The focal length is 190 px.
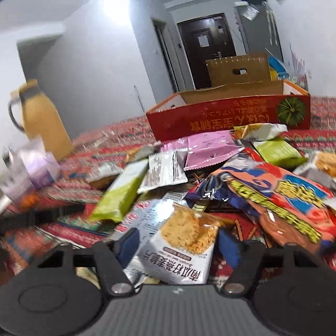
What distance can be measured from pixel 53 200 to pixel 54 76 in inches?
157.82

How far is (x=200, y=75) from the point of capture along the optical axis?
4411mm

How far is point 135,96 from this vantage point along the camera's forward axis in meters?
2.898

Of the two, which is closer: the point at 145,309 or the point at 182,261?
the point at 145,309

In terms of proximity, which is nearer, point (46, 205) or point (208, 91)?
point (46, 205)

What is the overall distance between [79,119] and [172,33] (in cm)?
281.5

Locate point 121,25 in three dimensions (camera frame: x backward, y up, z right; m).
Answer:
(-2.277, 2.180, -0.727)

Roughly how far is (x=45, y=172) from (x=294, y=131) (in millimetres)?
563

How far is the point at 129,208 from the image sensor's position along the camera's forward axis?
23.8 cm

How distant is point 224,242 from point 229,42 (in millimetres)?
4951

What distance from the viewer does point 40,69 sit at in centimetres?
311.4

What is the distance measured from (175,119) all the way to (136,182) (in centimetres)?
18.2

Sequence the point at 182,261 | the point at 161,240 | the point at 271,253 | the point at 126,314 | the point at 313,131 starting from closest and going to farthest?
the point at 126,314 → the point at 271,253 → the point at 182,261 → the point at 161,240 → the point at 313,131

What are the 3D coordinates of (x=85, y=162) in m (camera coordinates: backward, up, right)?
(-0.478, 0.019, -0.218)

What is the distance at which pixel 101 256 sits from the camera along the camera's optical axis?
75mm

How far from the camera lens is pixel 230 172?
0.177 m

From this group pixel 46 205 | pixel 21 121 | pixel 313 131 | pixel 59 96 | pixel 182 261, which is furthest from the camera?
pixel 59 96

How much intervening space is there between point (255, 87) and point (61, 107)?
4.077 m

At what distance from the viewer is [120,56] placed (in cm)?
257.2

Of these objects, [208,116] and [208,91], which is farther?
[208,91]

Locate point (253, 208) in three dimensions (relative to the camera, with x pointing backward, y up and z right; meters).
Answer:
(-0.140, -0.032, 0.068)

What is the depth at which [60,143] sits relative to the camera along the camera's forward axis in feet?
1.930

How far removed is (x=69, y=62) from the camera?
2872mm
